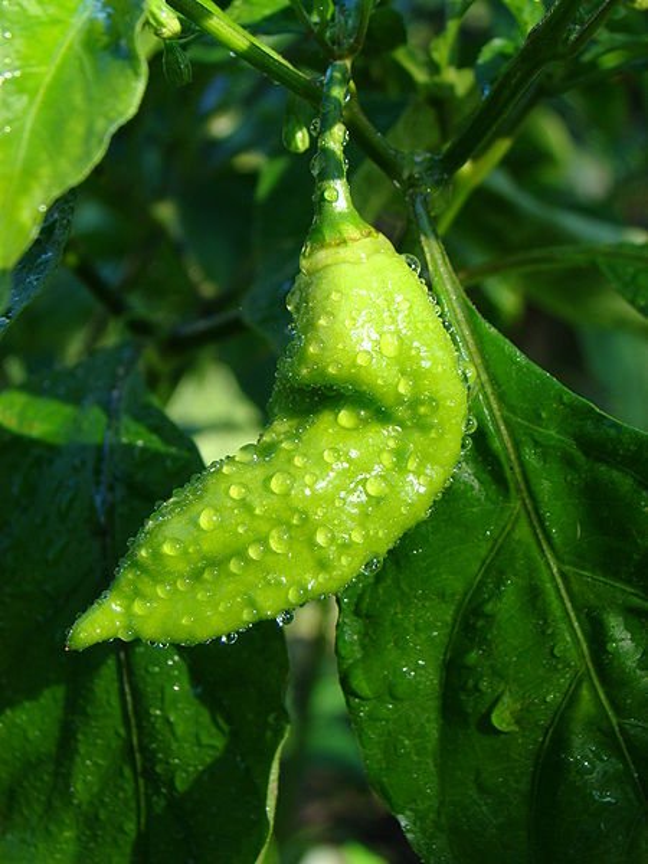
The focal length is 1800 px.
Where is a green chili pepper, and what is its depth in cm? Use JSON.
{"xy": [311, 442], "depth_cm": 20.4}
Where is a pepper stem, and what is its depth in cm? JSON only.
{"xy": [333, 170], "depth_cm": 20.4}
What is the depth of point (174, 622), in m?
0.200
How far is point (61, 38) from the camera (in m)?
0.192
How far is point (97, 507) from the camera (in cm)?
26.4
